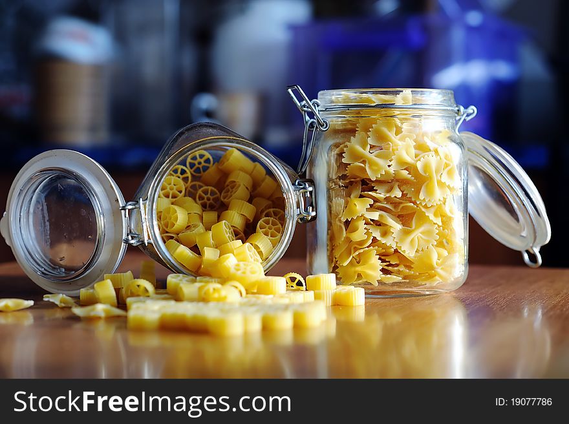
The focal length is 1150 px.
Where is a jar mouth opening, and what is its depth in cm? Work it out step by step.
Location: (388, 99)
Endpoints: (318, 99), (454, 99)
Size in pixels = 454 - 318 = 136 px
True size ≈ 9.2 cm
Depth = focal length × true size / size in pixels = 1150 × 9.2 / 136 = 77.8 cm
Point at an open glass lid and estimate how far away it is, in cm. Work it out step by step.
Location: (505, 199)
Endpoints: (467, 132), (540, 264)
Size in pixels = √((540 - 467)² + (264 - 132)²) = 151 px
True size ≈ 10.9 cm
Depth = focal length × true size / size in pixels = 1150 × 10.9 / 151 = 83.0 cm
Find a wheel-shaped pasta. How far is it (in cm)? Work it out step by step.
Location: (235, 162)
Endpoints: (219, 159), (253, 165)
Size in pixels = √((253 - 219)² + (165 - 159)²) = 35 px
True size ≈ 2.4 cm
Depth = focal length × true size / size in pixels = 1150 × 2.4 / 35 = 78.9 cm
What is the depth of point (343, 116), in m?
0.786
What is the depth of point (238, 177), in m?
0.798
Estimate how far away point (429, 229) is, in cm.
76.3
